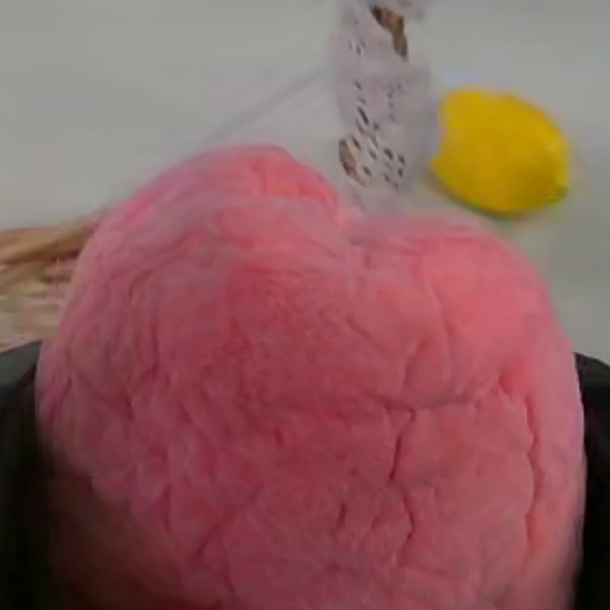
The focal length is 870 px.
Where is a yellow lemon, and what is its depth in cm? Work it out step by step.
Position in the image: (503, 151)
Edge pixels: (493, 214), (512, 95)
Span in the image = sqrt((512 - 493)**2 + (214 - 95)**2) = 121 px
Actual span ~ 5.4 cm
Depth = focal length * actual span / span in the image = 870 * 5.4 / 121 = 38.8 cm
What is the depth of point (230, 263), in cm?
6.8
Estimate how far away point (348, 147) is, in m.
0.201
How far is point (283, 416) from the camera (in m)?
0.065
